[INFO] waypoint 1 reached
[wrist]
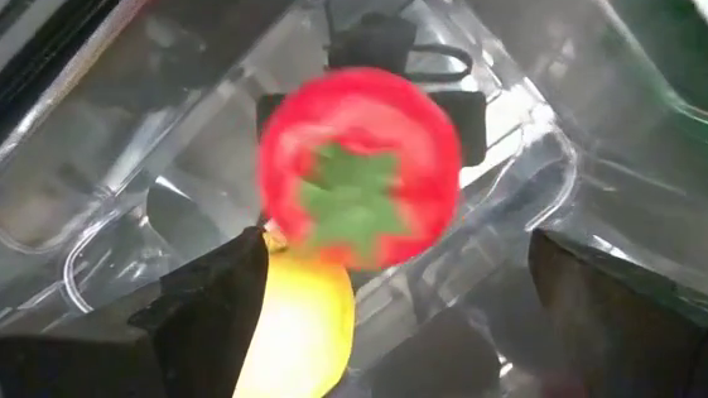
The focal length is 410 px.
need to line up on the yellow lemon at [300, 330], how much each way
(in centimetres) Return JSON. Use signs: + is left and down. {"left_cm": 3.3, "down_cm": 4.6}
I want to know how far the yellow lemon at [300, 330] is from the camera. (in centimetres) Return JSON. {"estimate_cm": 14.5}
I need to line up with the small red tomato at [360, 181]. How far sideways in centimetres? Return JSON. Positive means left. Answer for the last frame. {"left_cm": 1.1}
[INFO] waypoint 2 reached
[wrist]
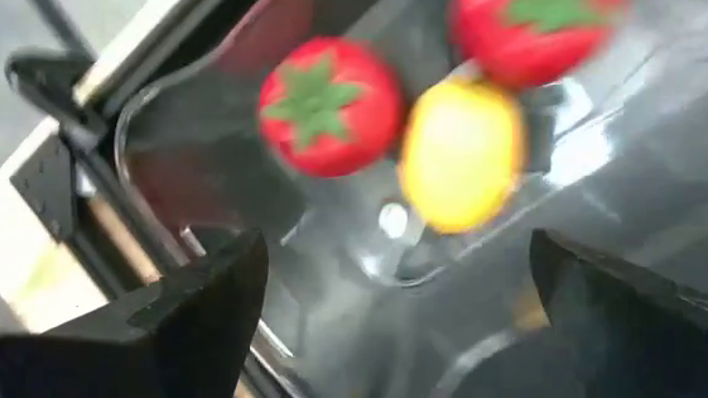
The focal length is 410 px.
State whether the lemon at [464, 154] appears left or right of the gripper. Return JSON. {"estimate": "right"}
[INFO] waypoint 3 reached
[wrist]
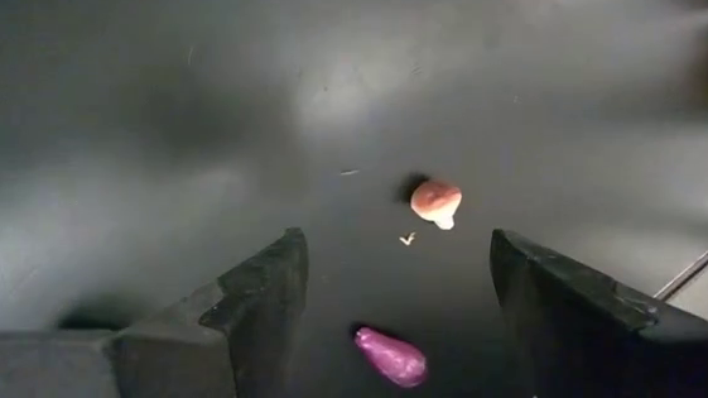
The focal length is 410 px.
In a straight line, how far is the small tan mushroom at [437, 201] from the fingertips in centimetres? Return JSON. {"estimate_cm": 13.8}
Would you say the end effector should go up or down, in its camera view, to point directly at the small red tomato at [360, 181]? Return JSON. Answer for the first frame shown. {"estimate": "up"}
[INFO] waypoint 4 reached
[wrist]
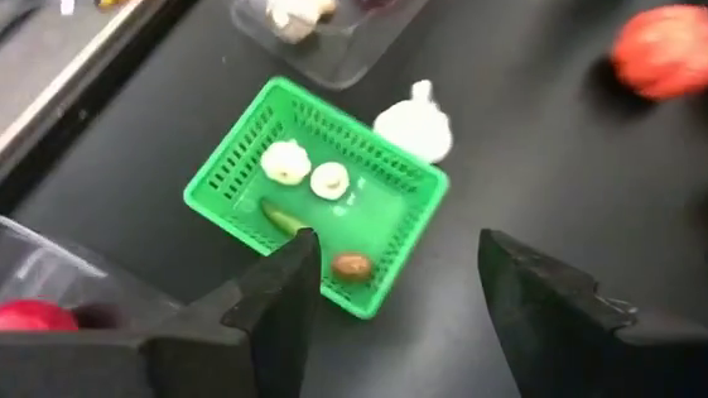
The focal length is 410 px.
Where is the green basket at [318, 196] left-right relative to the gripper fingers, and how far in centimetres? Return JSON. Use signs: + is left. {"left_cm": 4.9}
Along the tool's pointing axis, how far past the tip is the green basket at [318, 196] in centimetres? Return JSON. {"estimate_cm": 21.5}
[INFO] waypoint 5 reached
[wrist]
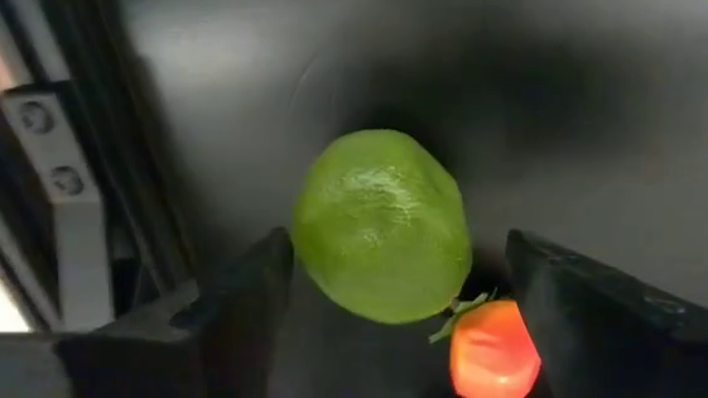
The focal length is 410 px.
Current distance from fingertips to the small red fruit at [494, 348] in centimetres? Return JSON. {"estimate_cm": 4.4}
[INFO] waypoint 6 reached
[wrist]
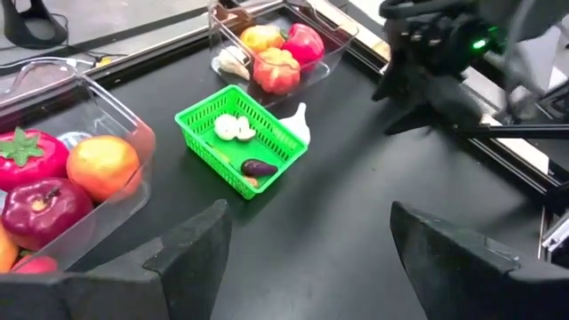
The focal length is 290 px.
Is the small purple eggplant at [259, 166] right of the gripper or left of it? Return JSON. {"estimate": "left"}
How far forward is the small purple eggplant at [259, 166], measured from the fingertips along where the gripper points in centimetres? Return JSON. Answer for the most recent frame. {"estimate_cm": 28.4}
